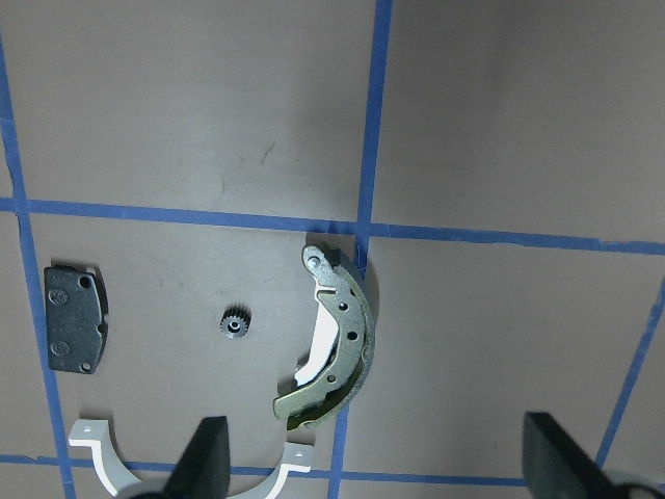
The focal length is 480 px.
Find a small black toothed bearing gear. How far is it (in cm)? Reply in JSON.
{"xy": [236, 317], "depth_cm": 36.4}
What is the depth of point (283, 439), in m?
0.425
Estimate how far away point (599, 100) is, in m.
0.320
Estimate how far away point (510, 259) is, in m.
0.363
